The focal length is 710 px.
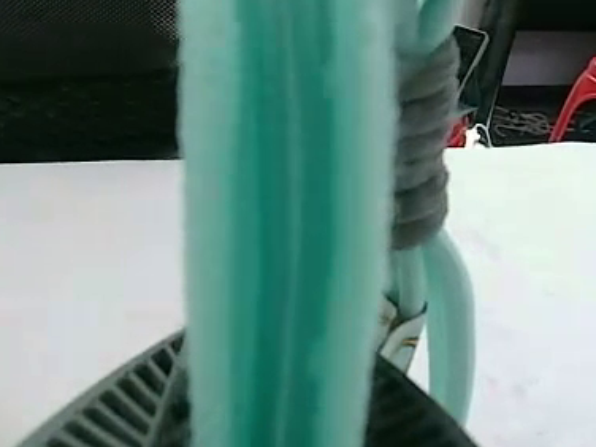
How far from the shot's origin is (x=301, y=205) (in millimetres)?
88

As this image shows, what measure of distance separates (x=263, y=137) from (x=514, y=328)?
305 mm

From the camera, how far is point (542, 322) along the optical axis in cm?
37.2

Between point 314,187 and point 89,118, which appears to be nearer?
point 314,187

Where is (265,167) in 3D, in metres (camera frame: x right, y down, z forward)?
(-0.004, -0.007, 0.087)

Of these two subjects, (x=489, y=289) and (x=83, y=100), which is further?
(x=83, y=100)

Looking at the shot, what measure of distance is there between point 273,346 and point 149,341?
0.792ft

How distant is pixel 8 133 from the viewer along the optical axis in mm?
678

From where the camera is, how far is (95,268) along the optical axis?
1.173 feet

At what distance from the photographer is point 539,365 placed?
344 millimetres

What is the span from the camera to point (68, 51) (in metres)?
0.693

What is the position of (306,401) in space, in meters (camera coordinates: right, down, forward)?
(0.001, 0.023, 0.092)

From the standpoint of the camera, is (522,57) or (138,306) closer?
(138,306)

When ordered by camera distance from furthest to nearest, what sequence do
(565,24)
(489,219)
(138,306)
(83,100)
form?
1. (565,24)
2. (83,100)
3. (489,219)
4. (138,306)

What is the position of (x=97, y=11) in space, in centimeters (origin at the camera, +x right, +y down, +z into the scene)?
(-19.5, -20.6, 68.0)

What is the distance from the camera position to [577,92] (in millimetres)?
1875

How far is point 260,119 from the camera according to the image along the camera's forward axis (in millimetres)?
86

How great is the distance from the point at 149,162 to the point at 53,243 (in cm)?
9.6

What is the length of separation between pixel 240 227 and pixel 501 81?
7.131ft

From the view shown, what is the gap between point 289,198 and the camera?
88 mm

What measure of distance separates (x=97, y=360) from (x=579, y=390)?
0.704 feet

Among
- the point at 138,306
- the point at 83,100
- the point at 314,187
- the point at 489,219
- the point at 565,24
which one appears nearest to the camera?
the point at 314,187

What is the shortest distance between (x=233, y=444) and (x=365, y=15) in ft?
0.186
